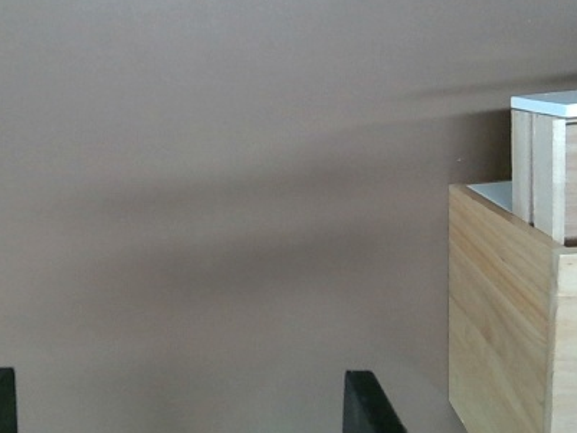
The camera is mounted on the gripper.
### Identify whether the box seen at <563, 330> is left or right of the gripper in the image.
Right.

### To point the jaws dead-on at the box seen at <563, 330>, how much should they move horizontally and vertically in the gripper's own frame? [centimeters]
Right: 25.2 cm, then down: 6.8 cm.

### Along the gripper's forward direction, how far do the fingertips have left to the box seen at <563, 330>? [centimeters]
21.8 cm.

